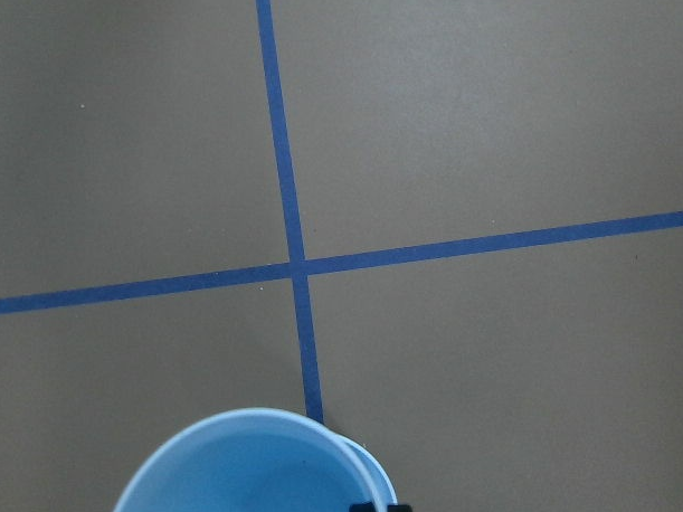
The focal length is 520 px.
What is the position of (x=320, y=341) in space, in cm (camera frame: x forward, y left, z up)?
(32.1, 1.3, -5.3)

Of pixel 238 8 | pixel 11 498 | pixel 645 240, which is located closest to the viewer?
pixel 11 498

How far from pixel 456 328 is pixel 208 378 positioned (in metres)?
0.157

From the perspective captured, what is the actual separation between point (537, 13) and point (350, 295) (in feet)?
0.788

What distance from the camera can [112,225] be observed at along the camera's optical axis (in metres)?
0.332

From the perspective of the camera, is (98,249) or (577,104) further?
(577,104)

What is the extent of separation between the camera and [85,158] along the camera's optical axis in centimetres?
34.1

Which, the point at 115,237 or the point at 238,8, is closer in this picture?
the point at 115,237

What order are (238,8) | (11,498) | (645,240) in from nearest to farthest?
(11,498) → (645,240) → (238,8)

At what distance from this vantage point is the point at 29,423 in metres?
0.309

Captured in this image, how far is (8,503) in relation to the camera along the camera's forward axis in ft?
0.987

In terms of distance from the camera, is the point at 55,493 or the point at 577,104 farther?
the point at 577,104

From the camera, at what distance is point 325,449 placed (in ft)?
0.676

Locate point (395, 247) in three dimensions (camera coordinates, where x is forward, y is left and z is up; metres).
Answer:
(0.332, -0.034, 0.005)

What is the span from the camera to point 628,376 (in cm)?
32.0

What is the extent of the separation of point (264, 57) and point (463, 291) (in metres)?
0.208

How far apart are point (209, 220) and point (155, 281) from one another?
5.1 cm

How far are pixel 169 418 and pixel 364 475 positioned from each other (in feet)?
0.566

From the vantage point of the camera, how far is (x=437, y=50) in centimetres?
35.8

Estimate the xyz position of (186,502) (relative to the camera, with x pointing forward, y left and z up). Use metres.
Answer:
(0.198, 0.060, -0.095)

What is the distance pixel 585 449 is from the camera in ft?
1.022

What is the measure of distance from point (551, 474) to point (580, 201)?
172mm

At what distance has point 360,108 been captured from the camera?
13.76 inches
